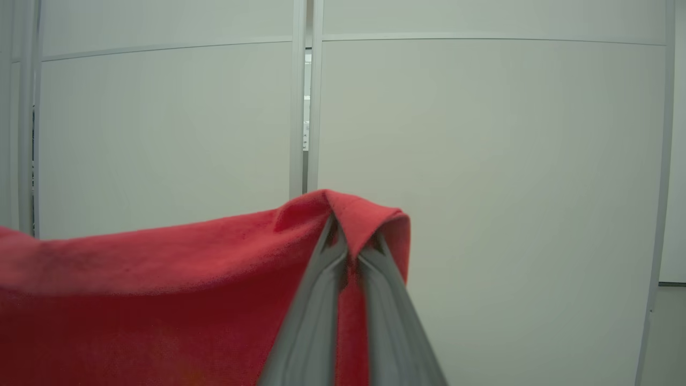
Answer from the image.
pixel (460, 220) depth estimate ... 74.9 cm.
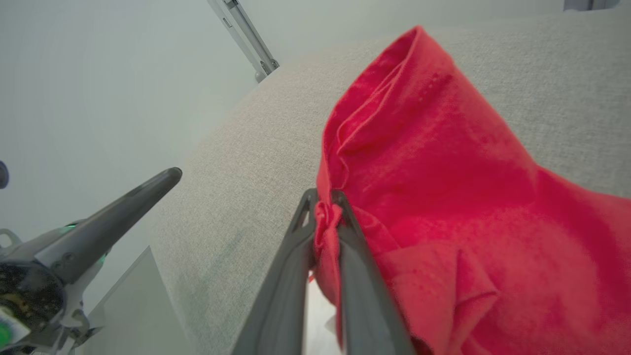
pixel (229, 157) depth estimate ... 35.9 cm.
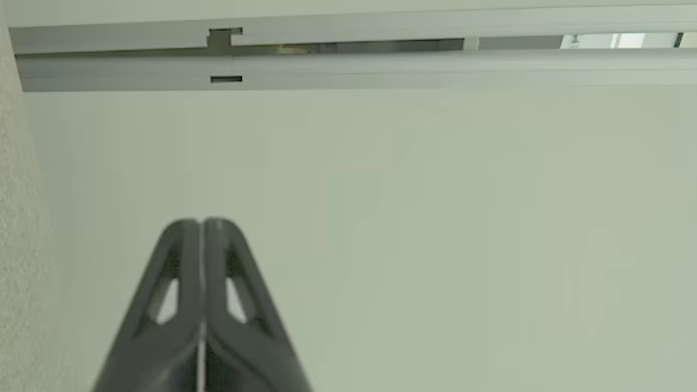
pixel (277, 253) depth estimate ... 84.9 cm.
